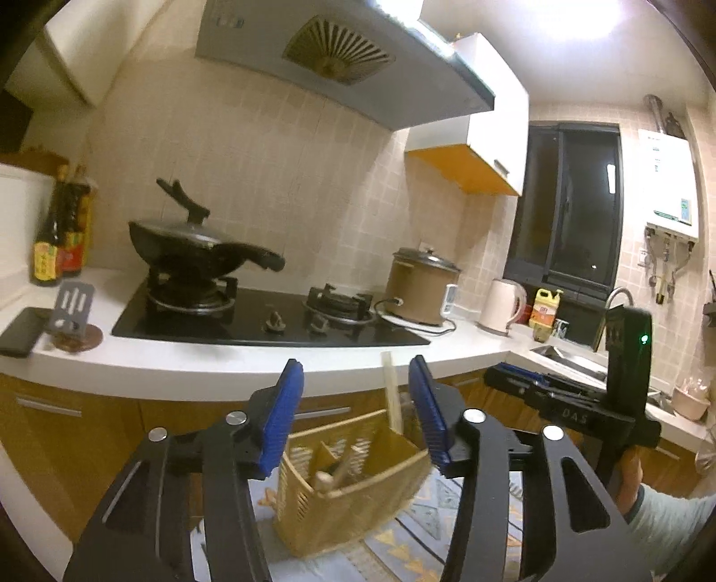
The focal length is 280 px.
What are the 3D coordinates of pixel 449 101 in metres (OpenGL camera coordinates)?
(0.301, 0.646, -0.705)

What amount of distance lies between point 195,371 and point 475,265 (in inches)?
54.84

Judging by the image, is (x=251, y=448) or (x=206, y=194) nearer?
(x=251, y=448)

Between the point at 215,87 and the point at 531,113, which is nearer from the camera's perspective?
the point at 215,87

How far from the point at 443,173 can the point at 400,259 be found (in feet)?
2.11

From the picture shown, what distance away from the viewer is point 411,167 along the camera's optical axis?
1.16m

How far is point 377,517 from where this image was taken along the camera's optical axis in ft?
0.77

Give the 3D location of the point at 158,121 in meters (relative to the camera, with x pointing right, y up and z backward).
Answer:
(-0.628, 0.554, -0.558)

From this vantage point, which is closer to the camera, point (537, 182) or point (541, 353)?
point (541, 353)

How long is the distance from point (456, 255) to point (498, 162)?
620mm

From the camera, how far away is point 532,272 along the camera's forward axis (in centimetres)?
138.8

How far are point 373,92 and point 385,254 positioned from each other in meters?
0.69

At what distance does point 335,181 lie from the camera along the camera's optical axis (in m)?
0.98

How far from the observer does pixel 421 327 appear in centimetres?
90.9

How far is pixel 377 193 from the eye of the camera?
3.611ft

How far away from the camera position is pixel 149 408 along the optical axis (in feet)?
0.94

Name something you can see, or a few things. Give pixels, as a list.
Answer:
- yellow woven utensil basket [344, 488]

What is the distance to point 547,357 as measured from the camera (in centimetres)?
89.3
